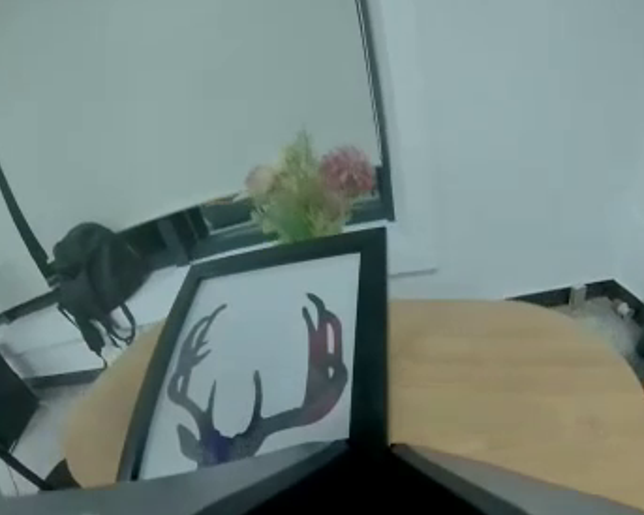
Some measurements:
What depth does the camera see the spot at pixel (x=378, y=128) at? Use a full sentence.
Answer:
The distance between the lens and the spot at pixel (x=378, y=128) is 38.6 in.
Tell me how far it is between the spot at pixel (x=571, y=91) and the spot at pixel (x=571, y=382). Use a full sentence.
Answer:
From the spot at pixel (x=571, y=91) to the spot at pixel (x=571, y=382) it is 36.6 in.
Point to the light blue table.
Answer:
No light blue table in view, so I can't say.
